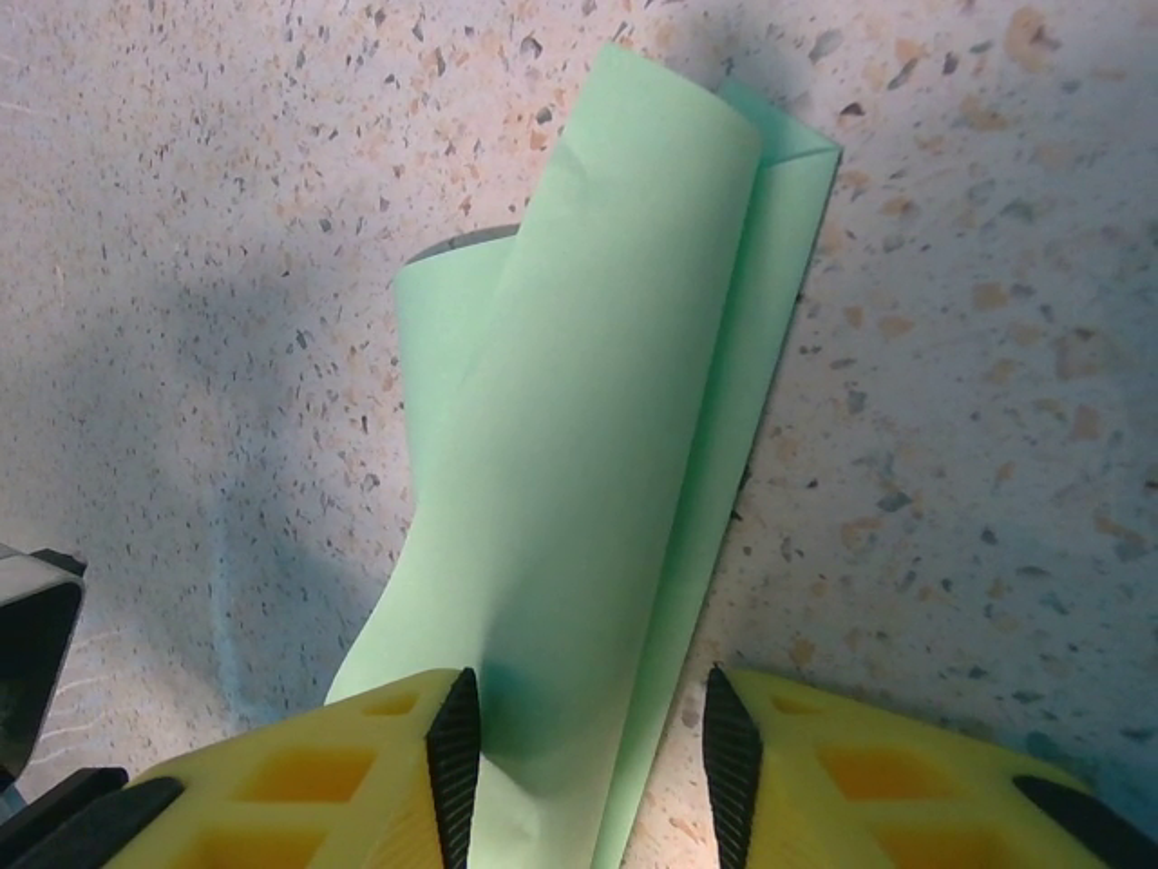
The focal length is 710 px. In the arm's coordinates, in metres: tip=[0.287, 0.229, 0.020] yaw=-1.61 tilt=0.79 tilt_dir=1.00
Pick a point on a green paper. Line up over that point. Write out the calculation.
Green paper: at (588, 353)
Going straight down, the gripper lands at: (611, 694)
Error right in the image ≈ -0.001 m
Error up in the image ≈ 0.045 m
Image right, in the arm's axes = (cos(yaw), sin(yaw)) = (cos(-1.61), sin(-1.61)) = (-0.039, -0.999)
Image up, in the arm's axes = (-sin(yaw), cos(yaw)) = (0.999, -0.039)
Move = error right × image right + error up × image up = -0.001 × (-0.039, -0.999) + 0.045 × (0.999, -0.039) = (0.045, -0.001) m
New position = tip + move = (0.287, 0.229) + (0.045, -0.001) = (0.332, 0.228) m
Distance to move = √(0.045² + (-0.001)²) = 0.045 m
Lined up before moving (within 0.02 m)? 0.045 ≥ 0.02, so no
